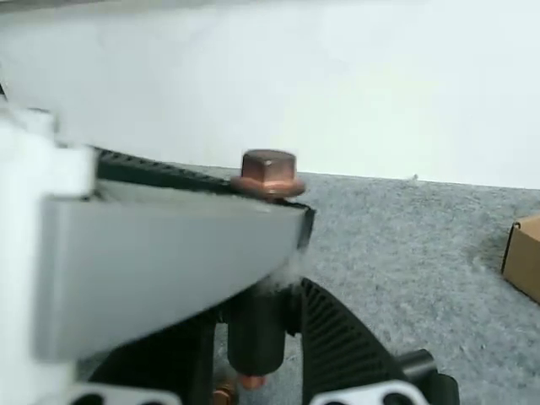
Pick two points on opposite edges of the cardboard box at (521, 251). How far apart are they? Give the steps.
Real size ≈ 5.2 cm
Edges: (521, 219), (521, 289)
Size in pixels = 289 - 219 = 70 px
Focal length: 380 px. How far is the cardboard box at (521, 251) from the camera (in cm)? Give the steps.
Distance = focal length · real size / size in pixels = 380 · 5.2 / 70 = 28.2 cm
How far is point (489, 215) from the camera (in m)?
0.371
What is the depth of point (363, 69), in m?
0.420
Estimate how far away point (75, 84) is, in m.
0.586
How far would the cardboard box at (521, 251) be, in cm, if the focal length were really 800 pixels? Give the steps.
Distance = focal length · real size / size in pixels = 800 · 5.2 / 70 = 59.4 cm
